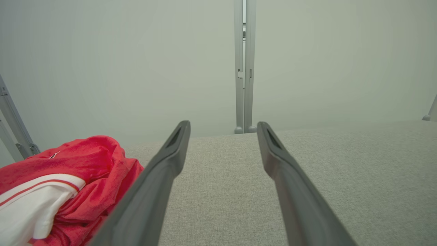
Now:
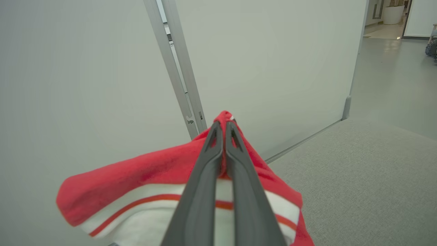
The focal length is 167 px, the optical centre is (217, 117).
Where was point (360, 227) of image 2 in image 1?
[395, 172]
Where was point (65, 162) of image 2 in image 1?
[140, 74]
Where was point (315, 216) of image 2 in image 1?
[343, 154]
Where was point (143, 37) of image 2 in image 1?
out of view
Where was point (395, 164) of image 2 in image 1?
out of view
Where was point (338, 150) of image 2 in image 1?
[395, 126]
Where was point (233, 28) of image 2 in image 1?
out of view
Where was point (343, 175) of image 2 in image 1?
[392, 140]
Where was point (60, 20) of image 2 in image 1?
out of view
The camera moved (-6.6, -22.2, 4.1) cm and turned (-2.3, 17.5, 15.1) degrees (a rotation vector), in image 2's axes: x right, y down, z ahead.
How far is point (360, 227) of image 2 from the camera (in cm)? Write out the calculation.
Same point in image 1: (395, 172)
Lens distortion: too large to triangulate
Estimated depth ~ 33.6 cm
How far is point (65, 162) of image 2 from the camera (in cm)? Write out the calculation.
Same point in image 1: (140, 74)
Lens distortion: too large to triangulate
Estimated depth ~ 49.2 cm
